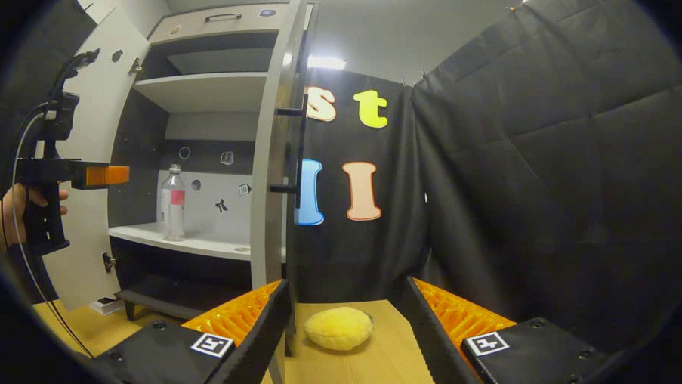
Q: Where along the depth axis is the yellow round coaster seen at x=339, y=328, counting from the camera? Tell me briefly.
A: Approximately 0.539 metres.
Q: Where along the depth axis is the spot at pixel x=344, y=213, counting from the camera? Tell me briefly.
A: Approximately 1.039 metres.
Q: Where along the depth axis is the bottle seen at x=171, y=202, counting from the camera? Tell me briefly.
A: Approximately 0.495 metres.
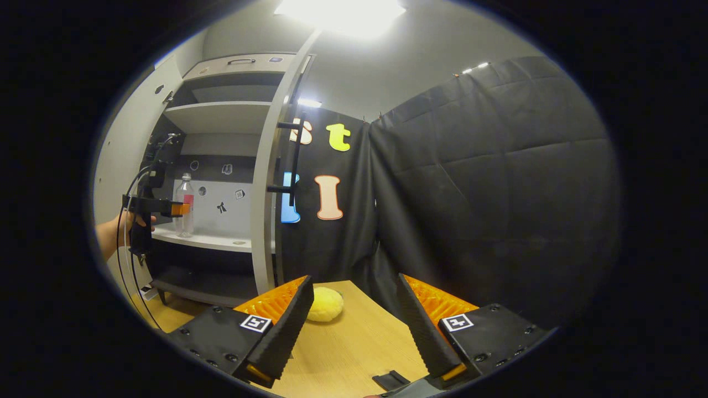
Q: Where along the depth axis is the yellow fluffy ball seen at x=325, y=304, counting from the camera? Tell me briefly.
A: Approximately 0.509 metres.
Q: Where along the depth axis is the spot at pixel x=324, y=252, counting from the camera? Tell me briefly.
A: Approximately 0.990 metres.
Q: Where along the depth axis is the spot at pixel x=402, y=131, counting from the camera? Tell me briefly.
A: Approximately 0.988 metres.
